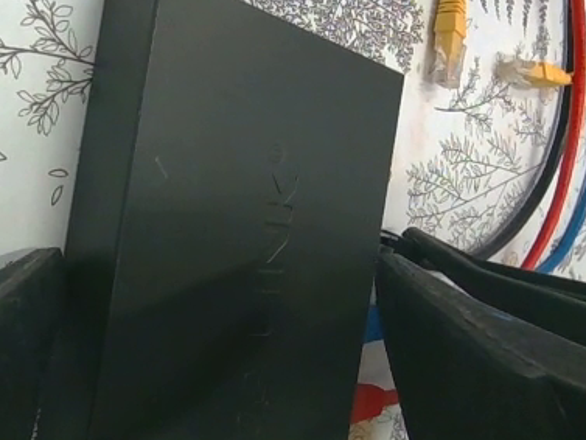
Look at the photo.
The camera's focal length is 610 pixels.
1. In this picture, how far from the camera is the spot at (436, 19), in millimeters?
260 mm
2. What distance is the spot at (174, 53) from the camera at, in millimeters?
137 mm
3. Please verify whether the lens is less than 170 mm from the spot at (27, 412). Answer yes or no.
yes
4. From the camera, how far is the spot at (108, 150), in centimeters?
13.9 cm
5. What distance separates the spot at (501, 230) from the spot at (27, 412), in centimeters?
26.4 cm
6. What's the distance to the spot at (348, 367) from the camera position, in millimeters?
202 mm
